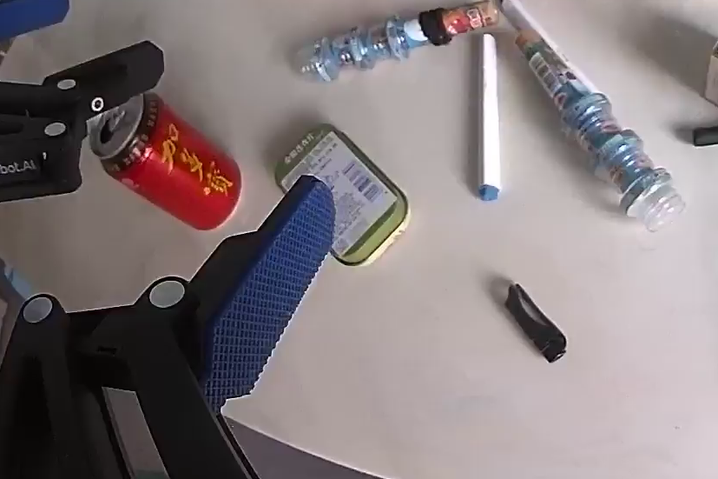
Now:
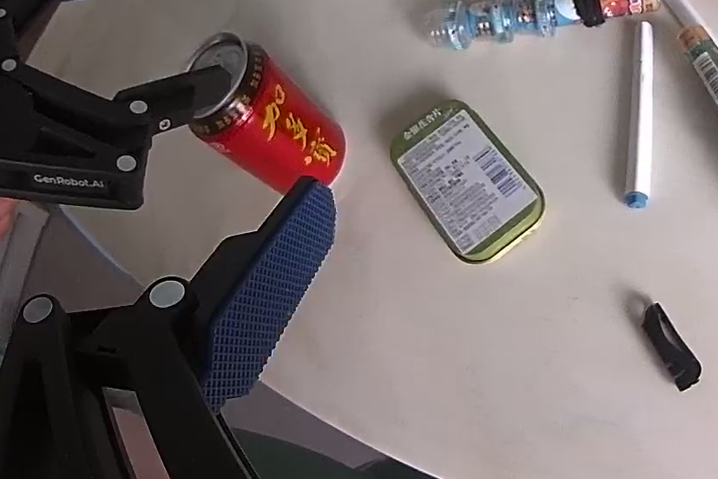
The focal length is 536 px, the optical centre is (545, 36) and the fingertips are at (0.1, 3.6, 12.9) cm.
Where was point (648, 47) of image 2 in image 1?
[490, 56]
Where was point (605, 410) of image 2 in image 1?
[486, 388]
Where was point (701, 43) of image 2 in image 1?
[533, 45]
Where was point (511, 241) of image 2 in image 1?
[382, 241]
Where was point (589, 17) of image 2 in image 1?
[436, 37]
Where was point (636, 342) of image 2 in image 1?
[504, 322]
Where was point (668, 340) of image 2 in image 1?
[531, 316]
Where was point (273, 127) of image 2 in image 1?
[170, 161]
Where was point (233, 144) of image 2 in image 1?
[140, 179]
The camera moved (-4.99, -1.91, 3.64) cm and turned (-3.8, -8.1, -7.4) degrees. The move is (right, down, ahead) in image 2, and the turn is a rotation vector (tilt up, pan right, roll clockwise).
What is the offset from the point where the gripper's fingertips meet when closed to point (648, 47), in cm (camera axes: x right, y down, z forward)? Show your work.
Match in image 1: (490, 56)
Lens distortion: small
Without the rotation = (490, 56) rotated by (3.8, 8.1, 7.4) degrees = (566, 18)
Shift in x = 566 − 648 = -82 px
Pixels from centre = 566 − 545 = 21 px
Depth = (focal length × move right − pixels from centre × move ahead) / shift = (536 × (-4.99) − 21 × 3.64) / (-82) = (-2674.64 − 76.44) / (-82) = -2751.08 / (-82) = 33.5 cm
Right of the camera = (x − centre x) × depth / focal length = (648 − 545) × 33.5 / 536 = 6.4 cm
Down from the camera = (y − centre y) × depth / focal length = (47 − 36) × 33.5 / 536 = 0.7 cm
From the fingertips = (right, down, depth) − fingertips = (6.4, 0.7, 33.5) − (0.1, 3.6, 12.9) = (6.3, -2.9, 20.6) cm
Would the fingertips close on that exact spot? no
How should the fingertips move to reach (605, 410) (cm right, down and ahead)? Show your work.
Match in image 1: (486, 388)
Lens distortion: too large to triangulate
Estimated depth ≈ 21.9 cm
Right of the camera ≈ 3.0 cm
Down from the camera ≈ 18.8 cm
From the fingertips = (right, down, depth) − fingertips = (3.0, 18.8, 21.9) − (0.1, 3.6, 12.9) = (2.9, 15.2, 9.0) cm
Would the fingertips close on that exact spot? no
